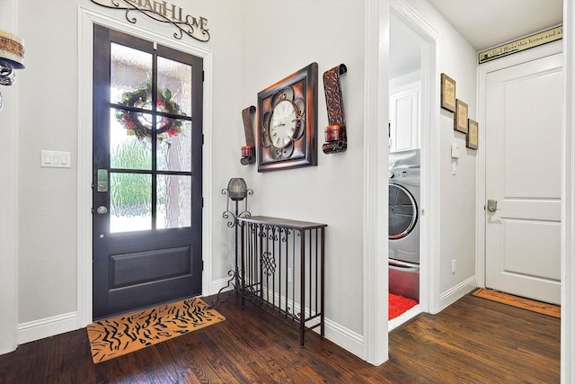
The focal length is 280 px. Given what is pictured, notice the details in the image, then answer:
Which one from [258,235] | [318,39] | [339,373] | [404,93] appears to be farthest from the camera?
[404,93]

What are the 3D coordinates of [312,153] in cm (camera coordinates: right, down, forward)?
(18, -28, 200)

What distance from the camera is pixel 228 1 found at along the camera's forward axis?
2.79m

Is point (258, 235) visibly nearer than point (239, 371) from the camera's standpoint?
No

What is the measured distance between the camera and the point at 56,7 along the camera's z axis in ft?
6.42

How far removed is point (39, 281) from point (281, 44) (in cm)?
253

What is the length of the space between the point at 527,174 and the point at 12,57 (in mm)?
3944

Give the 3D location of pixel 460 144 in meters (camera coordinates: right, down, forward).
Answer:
(1.68, -0.46, 2.69)

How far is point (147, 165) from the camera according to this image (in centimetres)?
233

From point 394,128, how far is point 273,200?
201cm

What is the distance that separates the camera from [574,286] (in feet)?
3.18

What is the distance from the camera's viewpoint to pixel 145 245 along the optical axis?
2330mm

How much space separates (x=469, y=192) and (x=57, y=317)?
12.1 ft

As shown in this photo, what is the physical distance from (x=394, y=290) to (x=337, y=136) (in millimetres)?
1824

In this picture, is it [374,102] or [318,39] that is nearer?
[374,102]

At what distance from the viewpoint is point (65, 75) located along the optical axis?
1989mm

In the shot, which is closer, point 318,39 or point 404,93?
point 318,39

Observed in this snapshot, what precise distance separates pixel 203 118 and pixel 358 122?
155 cm

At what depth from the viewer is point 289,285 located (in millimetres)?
2283

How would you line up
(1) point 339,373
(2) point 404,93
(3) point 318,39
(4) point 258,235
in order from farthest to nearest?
1. (2) point 404,93
2. (4) point 258,235
3. (3) point 318,39
4. (1) point 339,373

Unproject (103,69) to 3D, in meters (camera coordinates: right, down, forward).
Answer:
(-1.42, -0.94, 2.14)

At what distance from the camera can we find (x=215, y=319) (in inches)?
85.6

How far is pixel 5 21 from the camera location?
1.72 metres
